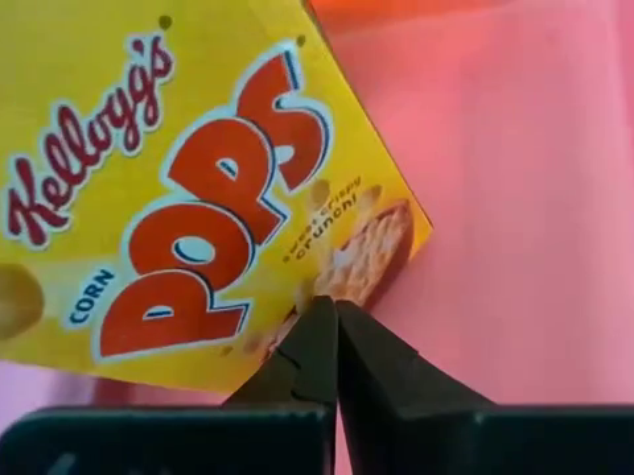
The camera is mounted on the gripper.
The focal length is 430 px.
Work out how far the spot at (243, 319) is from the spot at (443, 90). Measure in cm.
13.1
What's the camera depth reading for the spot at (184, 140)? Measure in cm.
6.3
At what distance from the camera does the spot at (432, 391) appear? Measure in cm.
6.3
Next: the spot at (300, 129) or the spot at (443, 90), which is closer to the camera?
spot at (300, 129)
